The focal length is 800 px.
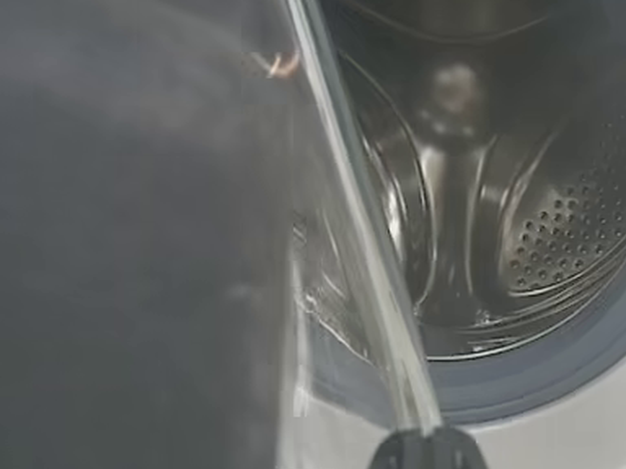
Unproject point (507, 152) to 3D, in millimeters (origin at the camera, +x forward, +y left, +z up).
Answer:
(493, -119, 50)

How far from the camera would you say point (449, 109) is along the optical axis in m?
0.496

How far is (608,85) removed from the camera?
1.512ft

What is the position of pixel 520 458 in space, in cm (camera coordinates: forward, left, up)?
(51.1, -13.7, -14.9)

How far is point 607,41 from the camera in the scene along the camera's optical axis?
455mm

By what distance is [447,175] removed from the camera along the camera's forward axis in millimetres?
502

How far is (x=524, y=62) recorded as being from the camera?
0.476 metres

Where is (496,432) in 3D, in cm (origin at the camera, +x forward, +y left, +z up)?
(51.0, -11.9, -13.0)

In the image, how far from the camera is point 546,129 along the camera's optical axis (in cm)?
48.2

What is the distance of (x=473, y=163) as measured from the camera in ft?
1.637

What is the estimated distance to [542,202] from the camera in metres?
0.492

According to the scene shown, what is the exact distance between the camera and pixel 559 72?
1.546ft
